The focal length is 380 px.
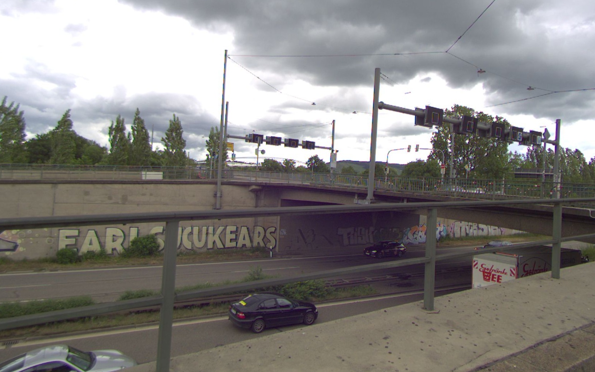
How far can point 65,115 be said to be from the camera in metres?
38.6

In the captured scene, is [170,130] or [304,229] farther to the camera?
[170,130]

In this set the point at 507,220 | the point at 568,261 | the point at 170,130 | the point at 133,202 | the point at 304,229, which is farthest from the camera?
the point at 170,130

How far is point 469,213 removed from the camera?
21309mm

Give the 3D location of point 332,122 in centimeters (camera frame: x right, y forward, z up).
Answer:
(592, 6424, 1032)

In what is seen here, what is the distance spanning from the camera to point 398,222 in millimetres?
48483

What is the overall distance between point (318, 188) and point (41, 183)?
21567 millimetres

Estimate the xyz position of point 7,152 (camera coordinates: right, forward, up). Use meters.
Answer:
(-28.22, 35.86, 3.13)

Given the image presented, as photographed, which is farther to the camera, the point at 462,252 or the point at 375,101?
the point at 375,101

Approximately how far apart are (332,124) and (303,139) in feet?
21.4

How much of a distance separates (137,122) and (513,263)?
42839 millimetres

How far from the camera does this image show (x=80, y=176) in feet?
95.4

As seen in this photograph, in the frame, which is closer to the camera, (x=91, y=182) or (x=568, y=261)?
(x=568, y=261)

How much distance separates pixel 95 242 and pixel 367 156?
22.2 meters

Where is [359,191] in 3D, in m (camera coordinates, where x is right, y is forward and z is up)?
(4.56, 28.36, -0.42)

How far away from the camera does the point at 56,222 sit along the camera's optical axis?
28.5m

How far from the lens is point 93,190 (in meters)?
29.7

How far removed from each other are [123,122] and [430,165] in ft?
181

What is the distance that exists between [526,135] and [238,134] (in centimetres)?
3532

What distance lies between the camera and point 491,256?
67.7ft

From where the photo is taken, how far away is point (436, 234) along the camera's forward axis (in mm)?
53882

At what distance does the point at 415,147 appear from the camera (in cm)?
5724

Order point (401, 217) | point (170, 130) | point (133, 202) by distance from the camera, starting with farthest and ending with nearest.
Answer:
point (401, 217), point (170, 130), point (133, 202)
